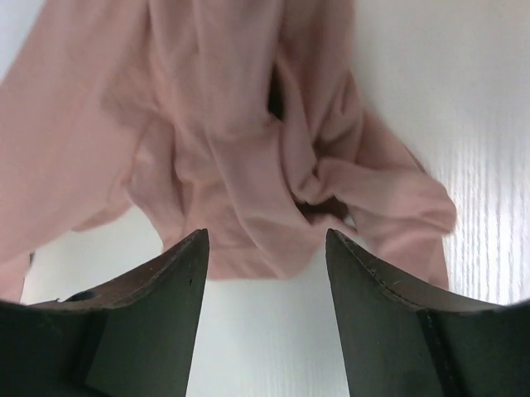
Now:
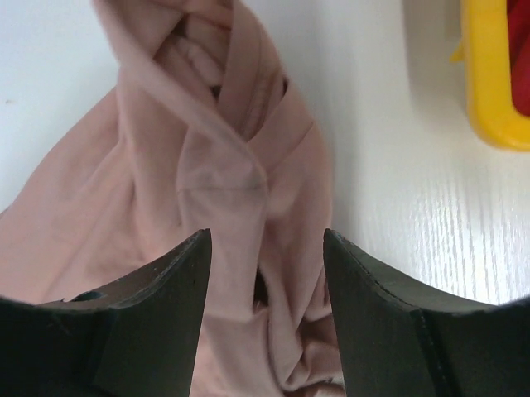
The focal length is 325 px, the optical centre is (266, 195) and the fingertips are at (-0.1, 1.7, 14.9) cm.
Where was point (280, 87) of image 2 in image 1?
out of view
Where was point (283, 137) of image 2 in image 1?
out of view
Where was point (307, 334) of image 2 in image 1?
[322, 152]
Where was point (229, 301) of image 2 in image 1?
[238, 114]
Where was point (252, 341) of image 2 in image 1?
[264, 154]
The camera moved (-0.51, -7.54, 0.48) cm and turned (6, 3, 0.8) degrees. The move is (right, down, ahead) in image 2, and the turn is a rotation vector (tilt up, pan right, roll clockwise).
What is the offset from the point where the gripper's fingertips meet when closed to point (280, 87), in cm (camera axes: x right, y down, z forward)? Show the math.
Match in image 1: out of view, so can't triangulate
Depth by eye ≈ 18.5 cm
Right of the camera = (x − centre x) × depth ÷ focal length = (280 − 266) × 18.5 ÷ 325 = 0.8 cm
Down from the camera = (y − centre y) × depth ÷ focal length = (87 − 195) × 18.5 ÷ 325 = -6.1 cm
From the fingertips = (right, down, depth) − fingertips = (0.8, -6.1, 18.5) − (-0.1, 1.7, 14.9) = (0.9, -7.8, 3.6) cm
If I closed now, would that point be between the fingertips? no
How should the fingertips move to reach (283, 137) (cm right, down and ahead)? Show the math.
Match in image 1: out of view, so can't triangulate
Depth by eye ≈ 17.5 cm
Right of the camera = (x − centre x) × depth ÷ focal length = (283 − 266) × 17.5 ÷ 325 = 0.9 cm
Down from the camera = (y − centre y) × depth ÷ focal length = (137 − 195) × 17.5 ÷ 325 = -3.1 cm
From the fingertips = (right, down, depth) − fingertips = (0.9, -3.1, 17.5) − (-0.1, 1.7, 14.9) = (1.0, -4.8, 2.6) cm
If I closed now, would that point be between the fingertips? no
